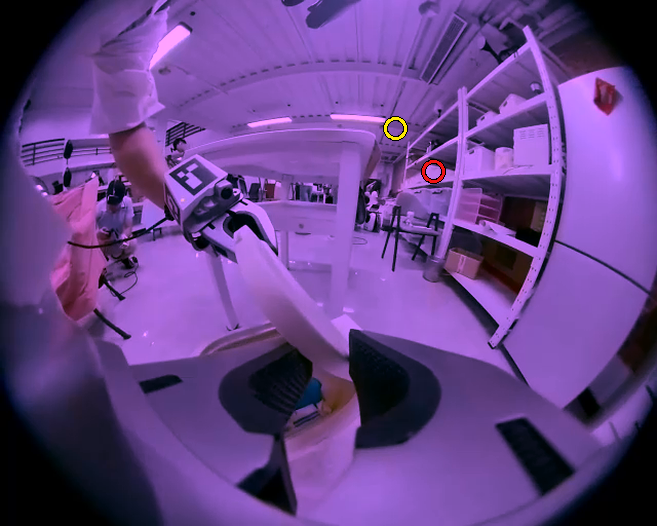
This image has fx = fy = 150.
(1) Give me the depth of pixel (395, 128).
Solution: about 3.31 m
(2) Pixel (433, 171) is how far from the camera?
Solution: about 1.64 m
